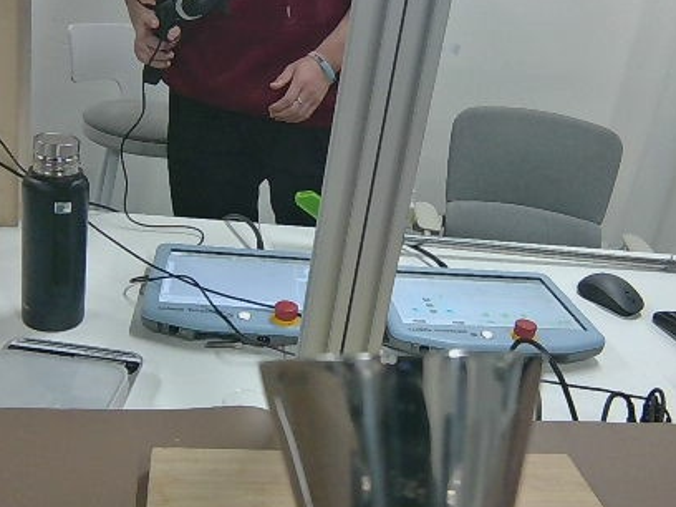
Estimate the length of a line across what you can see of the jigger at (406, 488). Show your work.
Actual size ~ 3.8 cm
Opposite edges: (292, 488), (516, 488)
Size in the image = 516 - 292 = 224 px
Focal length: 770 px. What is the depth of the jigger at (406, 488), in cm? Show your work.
Depth = focal length * actual size / size in the image = 770 * 3.8 / 224 = 13.1 cm
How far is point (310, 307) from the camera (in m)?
0.586
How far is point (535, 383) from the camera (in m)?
0.133
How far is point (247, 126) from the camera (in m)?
1.547
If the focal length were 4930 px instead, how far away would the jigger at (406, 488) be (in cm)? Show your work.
Depth = focal length * actual size / size in the image = 4930 * 3.8 / 224 = 83.6 cm
